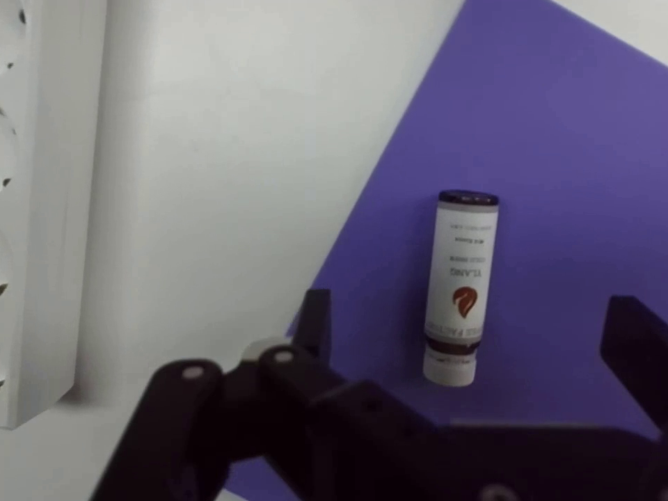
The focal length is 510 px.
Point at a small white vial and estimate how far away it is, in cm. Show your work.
Location: (461, 271)
Opposite edges: (448, 386), (469, 191)
Size in the image = sqrt((469 - 448)**2 + (386 - 191)**2) = 196 px
Real size ~ 8.0 cm
Depth = focal length * real size / size in the image = 510 * 8.0 / 196 = 20.8 cm
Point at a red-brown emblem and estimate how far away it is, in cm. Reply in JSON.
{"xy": [465, 300], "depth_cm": 19.8}
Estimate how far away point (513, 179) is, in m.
0.210
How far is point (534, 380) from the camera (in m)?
0.227
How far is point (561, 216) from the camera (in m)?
0.212
